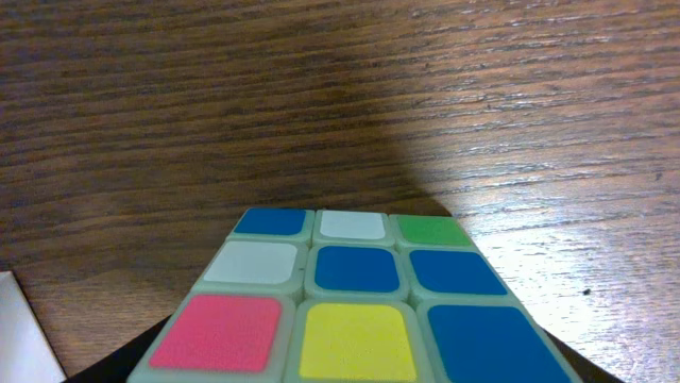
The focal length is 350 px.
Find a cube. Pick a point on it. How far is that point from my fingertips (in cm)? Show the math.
Where the fingertips would meet: at (336, 317), depth ≈ 9.5 cm
Cube: at (355, 339), depth ≈ 4.9 cm
Forward = object depth - fingertip depth = 4.9 - 9.5 = -4.6 cm
Right of the fingertips ≈ 0.3 cm
Down from the fingertips ≈ -1.3 cm
Total distance = √(forward² + right² + down²) = √((-4.6)² + 0.3² + (-1.3)²) = 4.8 cm
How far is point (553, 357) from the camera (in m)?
0.048
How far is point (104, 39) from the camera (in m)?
0.080
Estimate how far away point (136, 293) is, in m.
0.103
